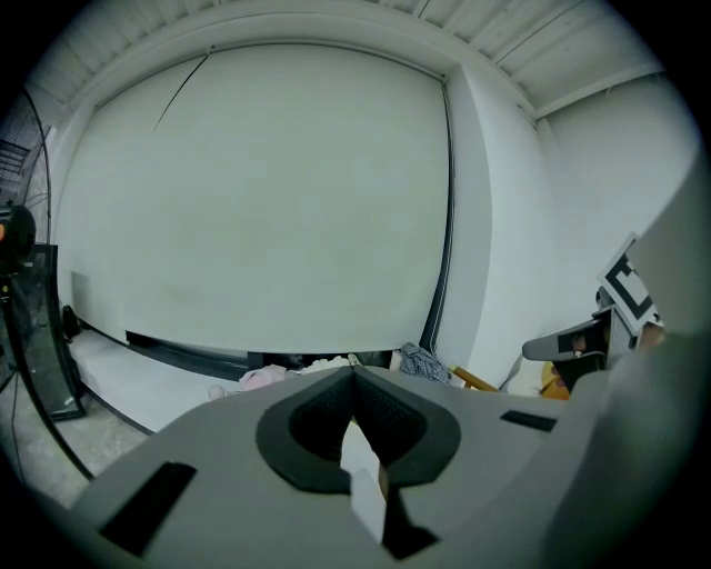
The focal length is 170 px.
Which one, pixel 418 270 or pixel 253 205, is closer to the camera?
pixel 253 205

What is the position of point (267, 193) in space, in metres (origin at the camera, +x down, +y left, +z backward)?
(-0.360, 0.336, -0.566)

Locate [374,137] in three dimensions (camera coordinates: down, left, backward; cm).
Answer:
(-69.8, -10.1, -63.1)

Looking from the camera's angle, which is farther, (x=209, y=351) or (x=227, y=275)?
(x=209, y=351)

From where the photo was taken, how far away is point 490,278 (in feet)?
1.876

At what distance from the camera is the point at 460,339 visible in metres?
0.687

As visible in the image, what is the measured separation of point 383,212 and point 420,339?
0.691 m

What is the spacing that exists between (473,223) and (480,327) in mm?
470

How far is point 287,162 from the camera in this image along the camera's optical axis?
1.853 feet

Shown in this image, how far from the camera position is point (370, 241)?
2.297 feet

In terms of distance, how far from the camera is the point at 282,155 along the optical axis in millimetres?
555

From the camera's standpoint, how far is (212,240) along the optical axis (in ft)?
1.757

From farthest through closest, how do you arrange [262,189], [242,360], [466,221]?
1. [242,360]
2. [466,221]
3. [262,189]

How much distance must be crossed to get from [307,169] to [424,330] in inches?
38.86

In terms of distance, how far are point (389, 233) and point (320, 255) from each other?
317mm

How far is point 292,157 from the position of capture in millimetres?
566

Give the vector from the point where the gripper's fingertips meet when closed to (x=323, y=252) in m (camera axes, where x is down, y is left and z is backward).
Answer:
(-0.186, 0.126, -0.546)

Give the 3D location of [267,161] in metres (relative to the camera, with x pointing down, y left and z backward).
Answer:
(-0.505, 0.349, -0.545)

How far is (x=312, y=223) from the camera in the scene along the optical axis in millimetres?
627

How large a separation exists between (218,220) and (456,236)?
1.093 meters

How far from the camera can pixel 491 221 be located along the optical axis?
1.846 feet

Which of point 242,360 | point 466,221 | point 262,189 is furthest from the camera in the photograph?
point 242,360

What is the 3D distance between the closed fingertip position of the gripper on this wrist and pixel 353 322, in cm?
64.0

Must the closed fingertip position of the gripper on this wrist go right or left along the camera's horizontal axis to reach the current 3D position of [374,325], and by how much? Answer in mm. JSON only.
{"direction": "right", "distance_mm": 93}

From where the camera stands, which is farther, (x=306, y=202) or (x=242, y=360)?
(x=242, y=360)

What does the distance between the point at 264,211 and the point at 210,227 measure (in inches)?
9.27

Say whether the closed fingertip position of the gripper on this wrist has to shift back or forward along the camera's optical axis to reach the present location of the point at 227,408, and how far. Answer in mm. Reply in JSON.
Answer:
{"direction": "back", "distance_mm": 58}
